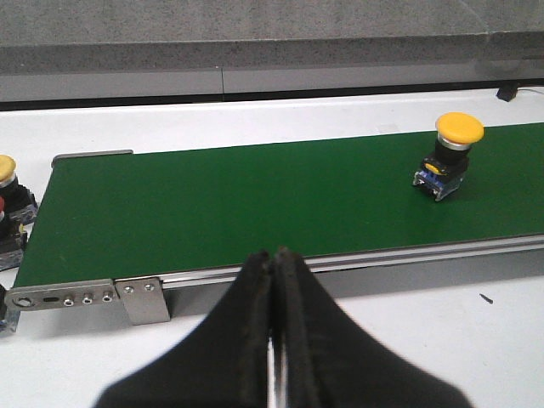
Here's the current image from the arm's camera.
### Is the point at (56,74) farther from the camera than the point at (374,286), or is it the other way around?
The point at (56,74)

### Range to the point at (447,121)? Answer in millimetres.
354 millimeters

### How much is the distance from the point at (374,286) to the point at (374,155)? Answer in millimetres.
132 millimeters

